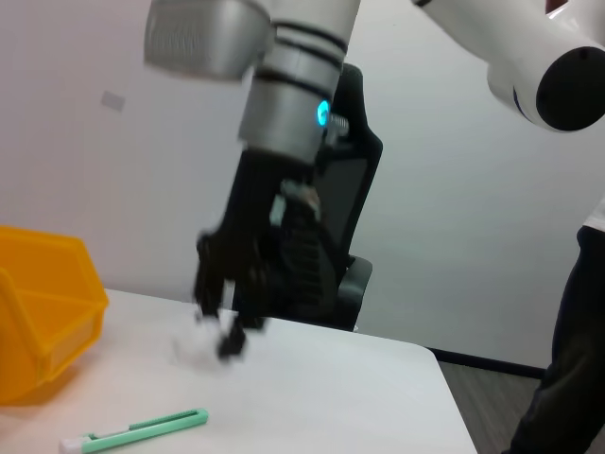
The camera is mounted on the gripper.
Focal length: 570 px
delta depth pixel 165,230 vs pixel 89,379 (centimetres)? 27.5
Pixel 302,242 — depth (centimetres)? 166.1
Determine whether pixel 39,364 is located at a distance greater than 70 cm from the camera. No
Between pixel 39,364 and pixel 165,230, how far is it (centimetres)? 37.5
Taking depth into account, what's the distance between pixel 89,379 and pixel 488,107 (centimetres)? 234.7
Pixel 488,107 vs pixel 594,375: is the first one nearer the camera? No
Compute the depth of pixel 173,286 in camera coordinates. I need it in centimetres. 82.8
